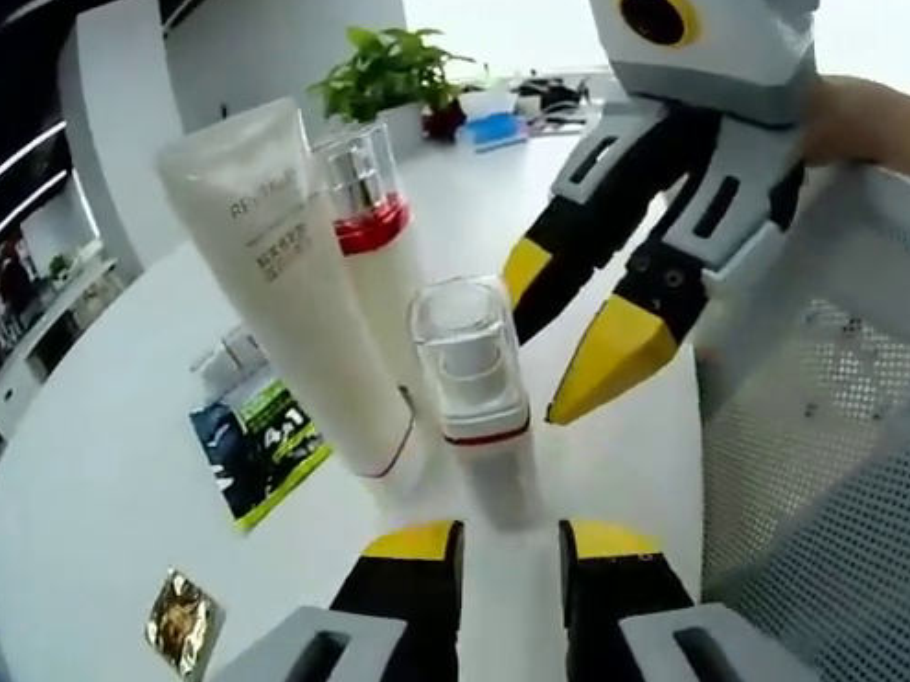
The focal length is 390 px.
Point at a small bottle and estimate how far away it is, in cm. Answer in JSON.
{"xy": [458, 317], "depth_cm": 10.2}
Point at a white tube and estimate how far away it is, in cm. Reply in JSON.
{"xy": [234, 177], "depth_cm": 8.2}
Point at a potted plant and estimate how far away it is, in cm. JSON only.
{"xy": [394, 81], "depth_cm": 69.3}
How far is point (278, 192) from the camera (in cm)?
9.8
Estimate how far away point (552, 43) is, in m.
1.648
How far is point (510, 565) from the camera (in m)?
0.161
